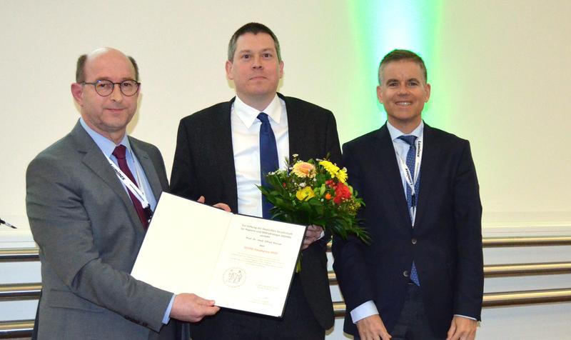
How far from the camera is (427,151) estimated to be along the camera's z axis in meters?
2.97

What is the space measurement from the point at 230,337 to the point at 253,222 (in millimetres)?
560

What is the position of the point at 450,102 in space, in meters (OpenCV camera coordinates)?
(1.26, -0.52, 4.74)

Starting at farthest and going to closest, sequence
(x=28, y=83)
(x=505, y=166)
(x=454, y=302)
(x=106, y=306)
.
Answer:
(x=505, y=166) → (x=28, y=83) → (x=454, y=302) → (x=106, y=306)

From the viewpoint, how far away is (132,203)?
7.68 ft

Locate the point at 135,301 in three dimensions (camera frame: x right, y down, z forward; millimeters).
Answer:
(-528, 463, 2180)

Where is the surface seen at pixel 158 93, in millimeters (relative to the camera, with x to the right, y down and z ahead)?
(-815, -494, 3992)

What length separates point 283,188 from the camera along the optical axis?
2.43 metres

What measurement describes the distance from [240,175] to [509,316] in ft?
9.01

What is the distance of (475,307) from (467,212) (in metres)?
0.43

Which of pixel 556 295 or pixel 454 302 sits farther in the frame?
pixel 556 295

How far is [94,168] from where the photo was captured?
2.30 metres

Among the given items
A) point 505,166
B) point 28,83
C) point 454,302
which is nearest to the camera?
point 454,302

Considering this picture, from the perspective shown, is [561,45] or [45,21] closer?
[45,21]

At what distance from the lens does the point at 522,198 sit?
191 inches

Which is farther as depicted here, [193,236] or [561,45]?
[561,45]

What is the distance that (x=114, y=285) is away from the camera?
2.16 metres

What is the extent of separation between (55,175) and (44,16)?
1.92 m

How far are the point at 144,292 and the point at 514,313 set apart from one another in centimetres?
326

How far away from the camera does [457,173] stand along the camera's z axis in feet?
9.67

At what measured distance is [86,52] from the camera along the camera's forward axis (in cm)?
380

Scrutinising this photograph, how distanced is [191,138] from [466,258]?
1378mm

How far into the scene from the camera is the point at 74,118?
3.81m
